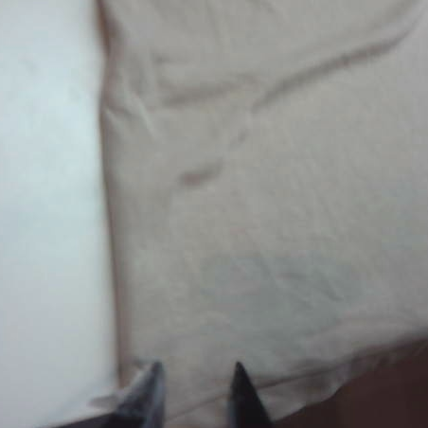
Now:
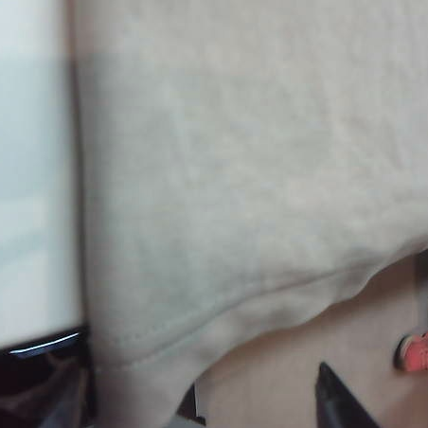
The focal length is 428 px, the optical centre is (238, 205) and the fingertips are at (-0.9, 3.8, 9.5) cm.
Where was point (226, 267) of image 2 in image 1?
[203, 373]
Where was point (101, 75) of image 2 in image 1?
[127, 278]
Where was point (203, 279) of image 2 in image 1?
[188, 381]
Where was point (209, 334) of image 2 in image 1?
[197, 417]
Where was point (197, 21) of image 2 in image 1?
[177, 242]
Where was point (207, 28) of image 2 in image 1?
[183, 244]
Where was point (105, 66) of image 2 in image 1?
[128, 274]
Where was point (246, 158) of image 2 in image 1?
[213, 307]
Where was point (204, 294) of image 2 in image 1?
[190, 390]
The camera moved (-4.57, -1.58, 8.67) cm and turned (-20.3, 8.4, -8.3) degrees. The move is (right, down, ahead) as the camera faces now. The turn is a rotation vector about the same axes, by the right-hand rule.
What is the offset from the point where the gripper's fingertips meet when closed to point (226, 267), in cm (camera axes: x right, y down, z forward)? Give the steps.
Same point in image 1: (203, 373)
Lens distortion: small
Corrected for the turn = (203, 373) rotated by (20.3, -8.4, 8.3) degrees = (130, 205)
Shift in x = 130 - 226 = -96 px
Pixels from centre = 130 - 238 = -108 px
Depth = (focal length × move right - pixels from centre × move ahead) / shift = (428 × (-4.57) - (-108) × 8.67) / (-96) = (-1955.96 - (-936.36)) / (-96) = -1019.6 / (-96) = 10.6 cm
Right of the camera = (x - centre x) × depth / focal length = (226 - 238) × 10.6 / 428 = -0.3 cm
Down from the camera = (y - centre y) × depth / focal length = (267 - 205) × 10.6 / 428 = 1.5 cm
Offset = (right, down, depth) - fingertips = (-0.3, 1.5, 10.6) - (-0.9, 3.8, 9.5) = (0.6, -2.3, 1.1) cm
Would closing now pinch that exact spot? no
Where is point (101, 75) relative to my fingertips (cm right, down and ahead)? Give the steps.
Same point in image 1: (127, 278)
Lens distortion: small
Corrected for the turn = (127, 278) rotated by (20.3, -8.4, 8.3) degrees = (56, 102)
Shift in x = 56 - 101 = -45 px
Pixels from centre = 56 - 238 = -182 px
Depth = (focal length × move right - pixels from centre × move ahead) / shift = (428 × (-4.57) - (-182) × 8.67) / (-45) = (-1955.96 - (-1577.94)) / (-45) = -378.02 / (-45) = 8.4 cm
Right of the camera = (x - centre x) × depth / focal length = (101 - 238) × 8.4 / 428 = -2.7 cm
Down from the camera = (y - centre y) × depth / focal length = (75 - 205) × 8.4 / 428 = -2.6 cm
Offset = (right, down, depth) - fingertips = (-2.7, -2.6, 8.4) - (-0.9, 3.8, 9.5) = (-1.8, -6.4, -1.1) cm
Would closing now pinch that exact spot? no
